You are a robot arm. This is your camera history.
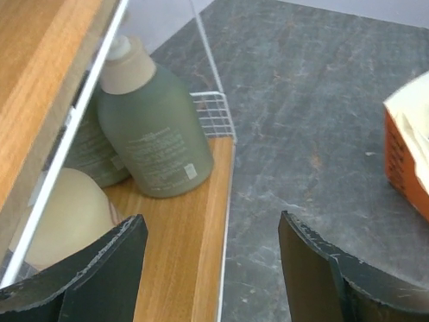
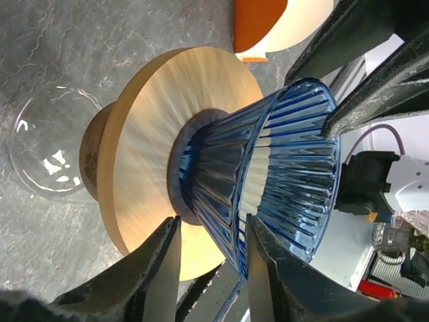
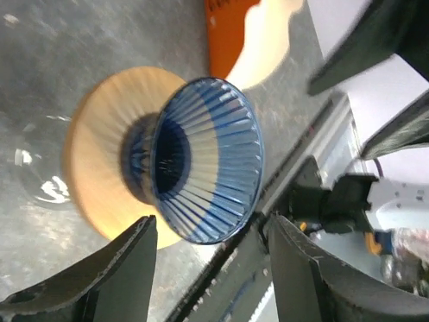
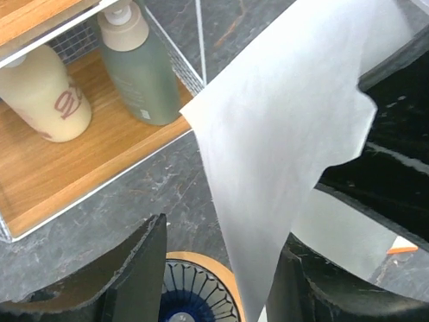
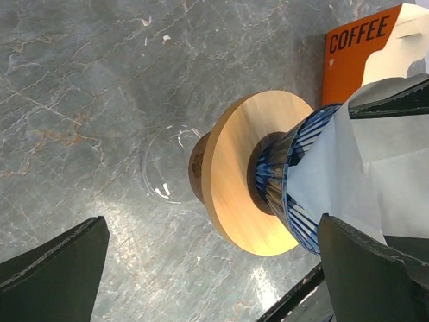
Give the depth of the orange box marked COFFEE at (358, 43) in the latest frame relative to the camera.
~18 in
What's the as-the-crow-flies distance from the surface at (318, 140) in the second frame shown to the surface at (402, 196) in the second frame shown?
~14 in
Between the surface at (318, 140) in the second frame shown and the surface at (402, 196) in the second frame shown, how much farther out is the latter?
~11 in
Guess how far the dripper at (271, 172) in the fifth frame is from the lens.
~9 in
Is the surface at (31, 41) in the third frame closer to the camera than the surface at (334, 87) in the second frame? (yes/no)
Yes
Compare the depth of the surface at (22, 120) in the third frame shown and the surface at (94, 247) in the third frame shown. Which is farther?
The surface at (94, 247) in the third frame shown
